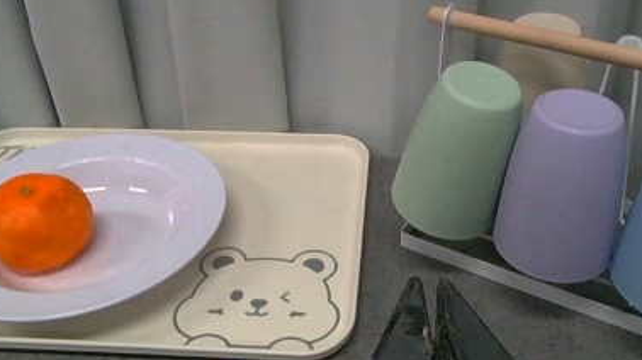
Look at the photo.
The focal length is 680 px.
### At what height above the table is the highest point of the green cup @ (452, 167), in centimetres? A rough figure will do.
16

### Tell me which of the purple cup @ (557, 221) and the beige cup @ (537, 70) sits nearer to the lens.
purple cup

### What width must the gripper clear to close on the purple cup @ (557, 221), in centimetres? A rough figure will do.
7

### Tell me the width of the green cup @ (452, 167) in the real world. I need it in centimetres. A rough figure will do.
7

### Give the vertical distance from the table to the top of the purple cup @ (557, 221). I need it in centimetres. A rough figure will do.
16

